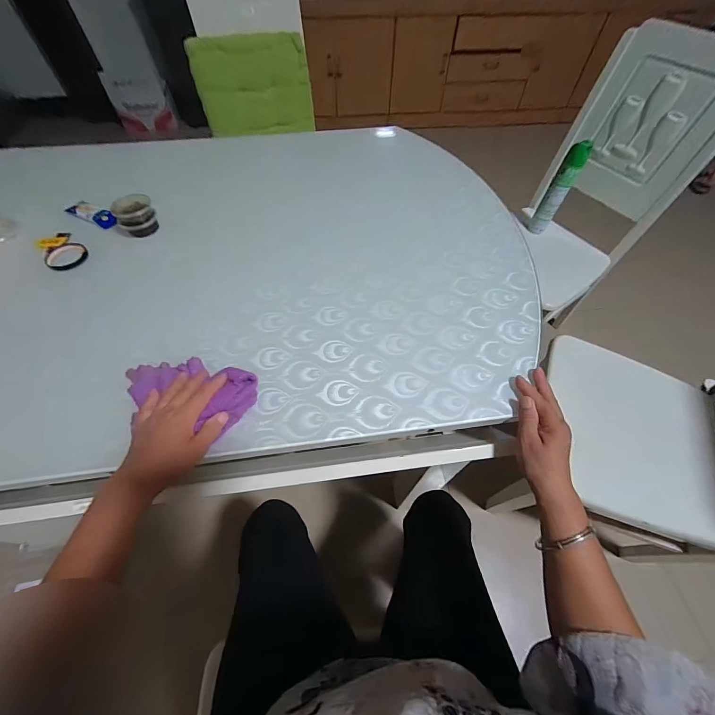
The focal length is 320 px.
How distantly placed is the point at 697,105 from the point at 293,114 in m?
1.27

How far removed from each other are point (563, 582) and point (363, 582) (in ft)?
2.58

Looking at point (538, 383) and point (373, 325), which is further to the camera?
point (373, 325)

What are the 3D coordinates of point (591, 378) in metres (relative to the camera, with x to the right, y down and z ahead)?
(0.589, 0.052, 0.815)

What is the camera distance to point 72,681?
1.165 ft

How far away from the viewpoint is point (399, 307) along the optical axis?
0.52m

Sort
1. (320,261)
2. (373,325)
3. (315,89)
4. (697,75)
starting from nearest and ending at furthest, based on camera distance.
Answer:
(373,325)
(320,261)
(697,75)
(315,89)

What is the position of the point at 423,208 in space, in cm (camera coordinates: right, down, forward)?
(13.8, -30.8, 67.0)

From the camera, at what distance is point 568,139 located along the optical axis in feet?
3.57

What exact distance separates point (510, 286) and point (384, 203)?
1.050 feet

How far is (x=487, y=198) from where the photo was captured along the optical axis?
2.199 ft

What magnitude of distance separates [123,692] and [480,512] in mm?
945

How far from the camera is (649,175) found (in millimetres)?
966

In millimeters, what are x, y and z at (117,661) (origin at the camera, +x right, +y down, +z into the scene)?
(-303, 384, 408)

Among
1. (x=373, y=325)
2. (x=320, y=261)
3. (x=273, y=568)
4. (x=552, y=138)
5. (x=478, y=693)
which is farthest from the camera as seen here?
(x=552, y=138)

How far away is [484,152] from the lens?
1.16 m

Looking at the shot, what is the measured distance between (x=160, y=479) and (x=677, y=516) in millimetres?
1007

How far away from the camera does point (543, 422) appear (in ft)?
1.30

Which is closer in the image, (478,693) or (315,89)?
(478,693)

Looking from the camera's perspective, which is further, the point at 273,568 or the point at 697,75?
the point at 697,75

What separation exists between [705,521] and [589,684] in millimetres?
630

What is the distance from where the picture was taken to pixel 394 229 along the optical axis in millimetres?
634

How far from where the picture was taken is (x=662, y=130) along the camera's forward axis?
910 mm
